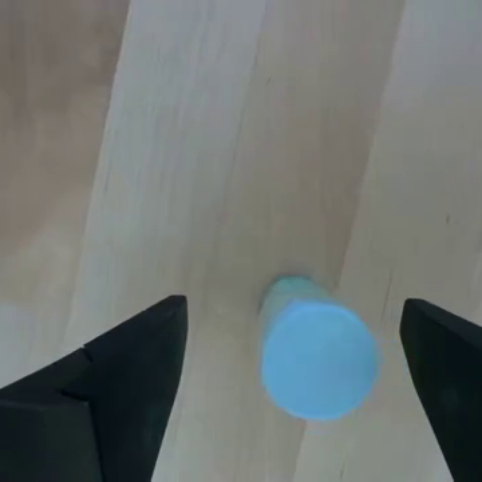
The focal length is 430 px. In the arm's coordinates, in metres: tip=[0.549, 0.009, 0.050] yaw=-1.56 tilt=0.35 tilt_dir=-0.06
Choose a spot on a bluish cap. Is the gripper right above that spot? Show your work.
Bluish cap: pixel (319, 360)
Where the gripper would land: (297, 320)
Gap right in the image ≈ 0.003 m
Gap up in the image ≈ -0.006 m
Image right, in the arm's axes = (cos(yaw), sin(yaw)) = (cos(-1.56), sin(-1.56)) = (0.011, -1.000)
Image up, in the arm's axes = (-sin(yaw), cos(yaw)) = (1.000, 0.011)
Move = gap right × image right + gap up × image up = 0.003 × (0.011, -1.000) + (-0.006) × (1.000, 0.011) = (-0.006, -0.003) m
Target = tip + move = (0.549, 0.009) + (-0.006, -0.003) = (0.543, 0.006) m
Length of the move = √((-0.006)² + (-0.003)²) = 0.007 m
Lined up (within 0.02 m)? 0.007 < 0.02, so yes
